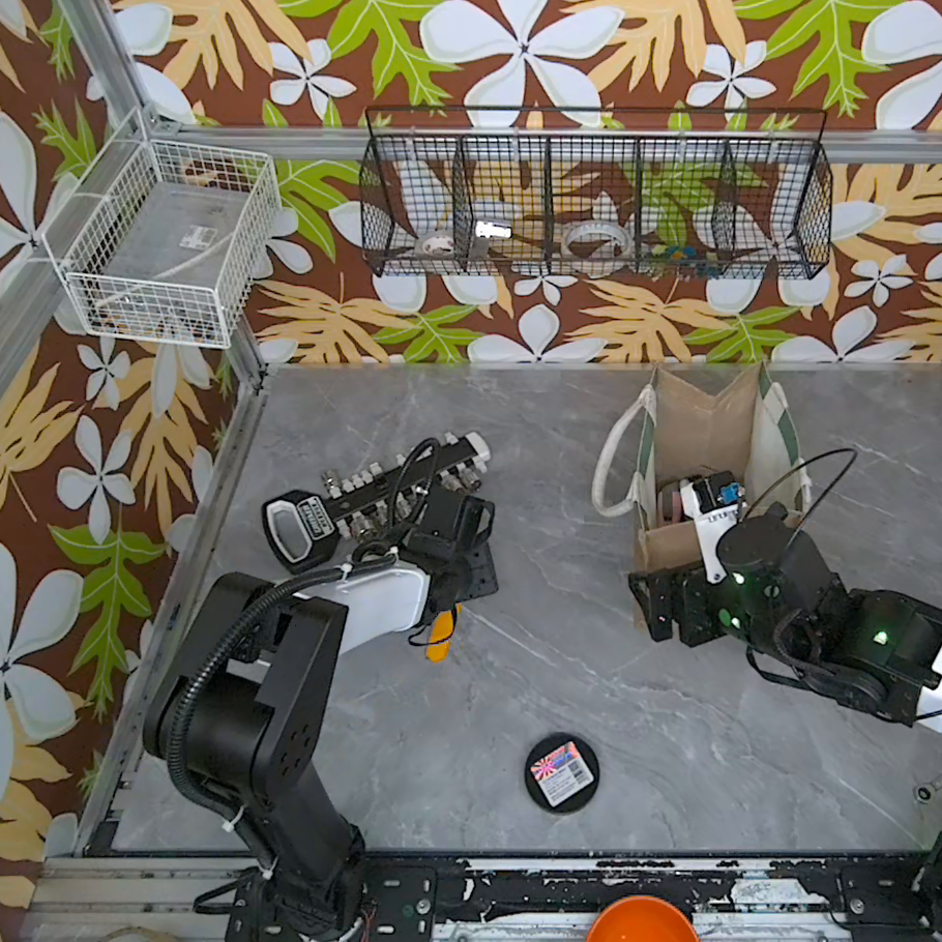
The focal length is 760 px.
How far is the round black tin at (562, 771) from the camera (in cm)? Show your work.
Edges: (524, 771), (599, 771)
Actual size ≈ 8.2 cm
Size in the image = 599 − 524 = 75 px
Distance = focal length × actual size ÷ size in the image = 760 × 8.2 ÷ 75 = 83.1 cm
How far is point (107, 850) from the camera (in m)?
0.797
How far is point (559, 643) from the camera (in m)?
0.938
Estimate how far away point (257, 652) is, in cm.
53.1
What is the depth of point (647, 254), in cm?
97.7
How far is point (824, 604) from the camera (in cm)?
56.2
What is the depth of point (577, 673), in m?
0.909
